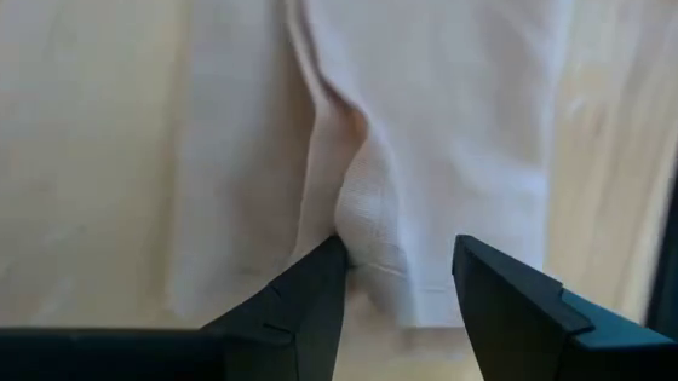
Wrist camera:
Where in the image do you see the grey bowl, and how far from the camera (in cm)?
I can't see the grey bowl here.
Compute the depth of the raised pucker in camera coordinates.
Estimated at 11cm.
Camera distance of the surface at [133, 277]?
10cm from the camera.
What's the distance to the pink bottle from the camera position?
This photo doesn't show any pink bottle.
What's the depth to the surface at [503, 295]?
Maybe 7cm.
